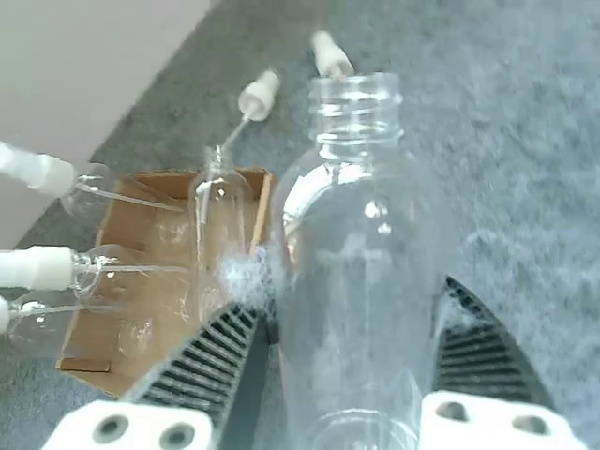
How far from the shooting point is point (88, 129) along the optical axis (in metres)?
0.425

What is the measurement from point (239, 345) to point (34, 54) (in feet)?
1.223

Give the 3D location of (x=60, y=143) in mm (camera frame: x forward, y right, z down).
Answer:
(419, -236, -79)

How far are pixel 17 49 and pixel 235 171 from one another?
0.234m

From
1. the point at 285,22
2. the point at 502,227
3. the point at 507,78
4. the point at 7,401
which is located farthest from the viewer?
the point at 7,401

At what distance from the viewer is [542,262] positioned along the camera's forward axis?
0.695ft

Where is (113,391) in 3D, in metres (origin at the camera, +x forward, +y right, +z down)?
(0.283, -0.124, 0.111)

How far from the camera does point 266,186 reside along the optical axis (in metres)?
0.259

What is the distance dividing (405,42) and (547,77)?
3.73 inches

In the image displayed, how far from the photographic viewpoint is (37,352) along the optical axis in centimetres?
25.8

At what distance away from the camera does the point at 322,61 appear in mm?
296

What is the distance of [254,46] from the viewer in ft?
1.200

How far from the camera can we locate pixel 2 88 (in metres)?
0.360

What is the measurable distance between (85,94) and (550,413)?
439 millimetres

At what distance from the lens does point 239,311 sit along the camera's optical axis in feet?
0.379

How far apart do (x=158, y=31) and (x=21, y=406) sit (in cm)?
36.5

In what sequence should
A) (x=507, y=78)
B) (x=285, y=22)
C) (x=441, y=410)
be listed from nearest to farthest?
1. (x=441, y=410)
2. (x=507, y=78)
3. (x=285, y=22)

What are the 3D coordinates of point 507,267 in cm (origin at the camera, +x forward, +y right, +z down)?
(21.9, 10.7, 2.2)

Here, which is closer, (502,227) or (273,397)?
(502,227)

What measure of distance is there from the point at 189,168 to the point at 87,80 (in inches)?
5.43

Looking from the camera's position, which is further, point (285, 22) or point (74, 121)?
point (74, 121)

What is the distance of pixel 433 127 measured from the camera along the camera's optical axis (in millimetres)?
262

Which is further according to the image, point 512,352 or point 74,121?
point 74,121
